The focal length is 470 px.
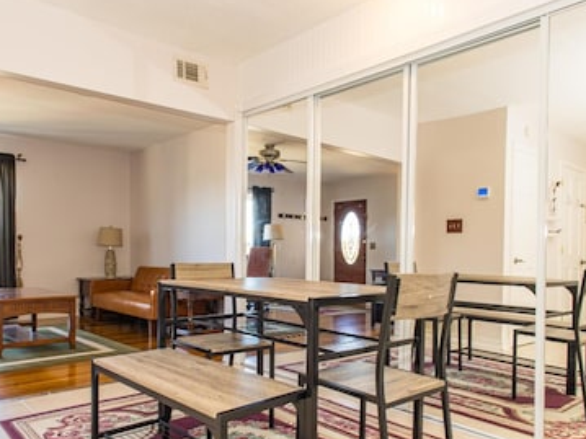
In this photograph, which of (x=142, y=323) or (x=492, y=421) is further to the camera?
(x=142, y=323)

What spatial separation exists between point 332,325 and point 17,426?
343 cm

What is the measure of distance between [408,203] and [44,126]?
17.0ft

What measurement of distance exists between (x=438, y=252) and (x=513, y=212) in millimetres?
573

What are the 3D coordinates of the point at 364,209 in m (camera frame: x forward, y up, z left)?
(3.82, 0.07, -0.57)

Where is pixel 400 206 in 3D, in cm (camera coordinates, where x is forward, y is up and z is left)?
(325, 8, -73)

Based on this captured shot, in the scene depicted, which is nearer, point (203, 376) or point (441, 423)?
point (203, 376)

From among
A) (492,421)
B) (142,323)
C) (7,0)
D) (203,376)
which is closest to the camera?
(203,376)

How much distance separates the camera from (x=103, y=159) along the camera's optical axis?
298 inches

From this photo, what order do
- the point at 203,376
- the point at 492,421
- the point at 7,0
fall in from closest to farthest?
1. the point at 203,376
2. the point at 492,421
3. the point at 7,0

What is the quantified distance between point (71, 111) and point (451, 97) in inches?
167

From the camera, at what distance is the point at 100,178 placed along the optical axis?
24.7 ft

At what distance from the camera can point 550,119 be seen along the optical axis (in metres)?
2.72

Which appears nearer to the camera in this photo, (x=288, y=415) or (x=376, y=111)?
(x=288, y=415)

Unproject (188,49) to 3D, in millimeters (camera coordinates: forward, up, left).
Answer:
(4169, 1432, 895)

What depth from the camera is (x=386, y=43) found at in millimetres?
3277

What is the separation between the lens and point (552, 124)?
115 inches

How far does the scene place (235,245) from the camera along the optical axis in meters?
4.59

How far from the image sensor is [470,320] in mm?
3700

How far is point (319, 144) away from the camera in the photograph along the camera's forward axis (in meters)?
3.98

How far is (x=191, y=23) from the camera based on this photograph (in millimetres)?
3737

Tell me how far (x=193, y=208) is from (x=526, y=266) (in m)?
4.05

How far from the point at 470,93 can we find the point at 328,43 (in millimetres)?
1125
